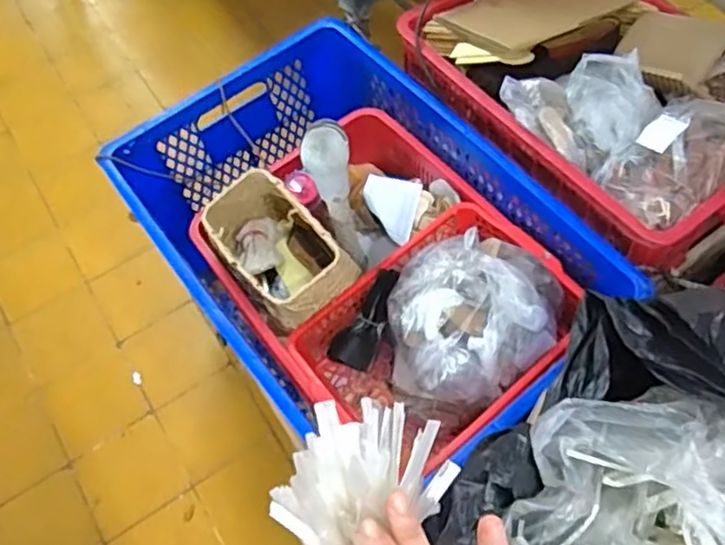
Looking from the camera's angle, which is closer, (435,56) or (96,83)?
(435,56)

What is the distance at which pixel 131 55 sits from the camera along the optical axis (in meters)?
2.006

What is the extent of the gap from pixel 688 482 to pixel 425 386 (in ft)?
1.562

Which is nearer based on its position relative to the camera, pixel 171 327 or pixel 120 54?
pixel 171 327

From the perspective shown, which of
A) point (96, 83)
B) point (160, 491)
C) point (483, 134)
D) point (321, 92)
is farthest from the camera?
point (96, 83)

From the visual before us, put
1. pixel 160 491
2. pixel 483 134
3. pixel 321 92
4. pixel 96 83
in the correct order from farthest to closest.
pixel 96 83, pixel 160 491, pixel 321 92, pixel 483 134

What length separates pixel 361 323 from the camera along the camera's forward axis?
1.121m

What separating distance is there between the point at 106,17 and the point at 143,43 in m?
0.208

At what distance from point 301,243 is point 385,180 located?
20.4 centimetres

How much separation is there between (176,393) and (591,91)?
111.3cm

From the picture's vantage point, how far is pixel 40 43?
2081 mm

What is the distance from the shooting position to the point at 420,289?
1.023 meters

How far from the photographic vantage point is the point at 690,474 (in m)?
0.564

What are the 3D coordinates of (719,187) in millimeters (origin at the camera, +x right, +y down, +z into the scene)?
(513, -123, 952)

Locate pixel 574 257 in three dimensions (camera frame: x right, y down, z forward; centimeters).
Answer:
(32.0, -2.3, 101.5)

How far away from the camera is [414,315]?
3.325 feet

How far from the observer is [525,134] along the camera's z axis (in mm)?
1023

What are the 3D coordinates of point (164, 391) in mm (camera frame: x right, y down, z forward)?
(-448, 270, 1587)

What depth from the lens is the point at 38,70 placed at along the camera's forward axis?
6.667ft

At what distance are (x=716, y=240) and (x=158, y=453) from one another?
1.218 metres

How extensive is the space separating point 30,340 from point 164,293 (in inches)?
12.82

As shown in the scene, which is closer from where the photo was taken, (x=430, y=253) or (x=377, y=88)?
(x=430, y=253)

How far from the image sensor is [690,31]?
1055mm
